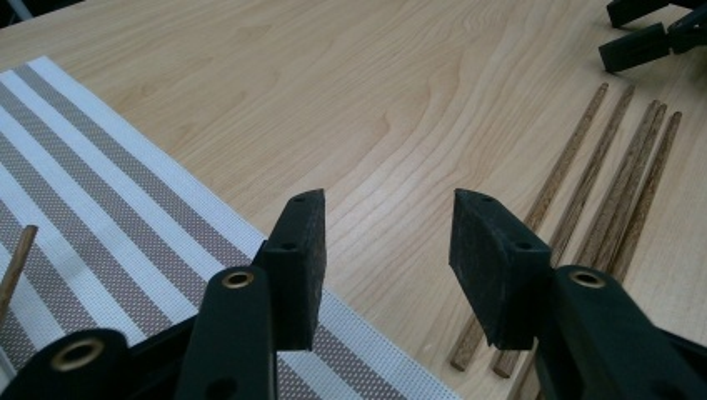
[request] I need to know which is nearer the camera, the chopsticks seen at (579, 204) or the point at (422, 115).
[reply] The chopsticks seen at (579, 204).
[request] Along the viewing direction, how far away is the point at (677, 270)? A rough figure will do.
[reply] 0.18 meters.
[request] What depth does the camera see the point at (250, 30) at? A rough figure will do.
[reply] 0.32 meters.
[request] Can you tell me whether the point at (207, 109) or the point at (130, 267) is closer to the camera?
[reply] The point at (130, 267).
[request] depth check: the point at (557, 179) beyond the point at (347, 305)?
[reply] Yes.
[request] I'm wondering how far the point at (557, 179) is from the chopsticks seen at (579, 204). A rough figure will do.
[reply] 0.02 meters.
